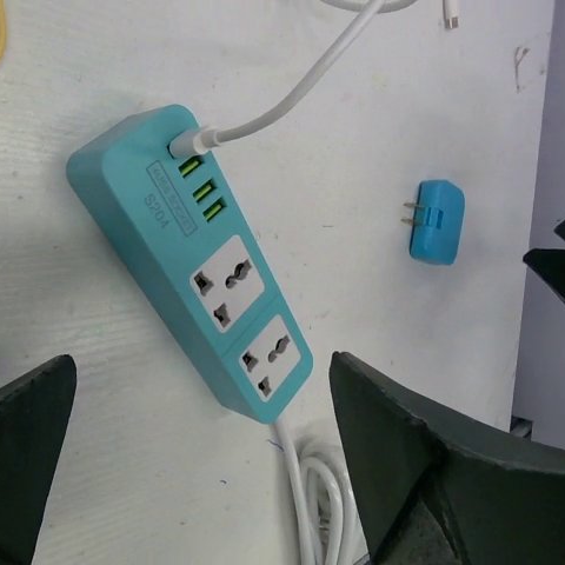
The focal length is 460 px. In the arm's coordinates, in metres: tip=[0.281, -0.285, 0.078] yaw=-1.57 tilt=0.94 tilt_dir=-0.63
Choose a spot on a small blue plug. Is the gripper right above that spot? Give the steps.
Small blue plug: at (439, 206)
Going straight down, the gripper lands at: (106, 324)
Error right in the image ≈ 0.273 m
Error up in the image ≈ 0.060 m
Image right, in the arm's axes = (cos(yaw), sin(yaw)) = (cos(-1.57), sin(-1.57)) = (0.001, -1.000)
Image up, in the arm's axes = (-sin(yaw), cos(yaw)) = (1.000, 0.001)
Move = error right × image right + error up × image up = 0.273 × (0.001, -1.000) + 0.060 × (1.000, 0.001) = (0.060, -0.273) m
Target = tip + move = (0.281, -0.285) + (0.060, -0.273) = (0.341, -0.558) m
Distance to move = √(0.060² + (-0.273)²) = 0.280 m
Lined up (within 0.02 m)? 0.280 ≥ 0.02, so no
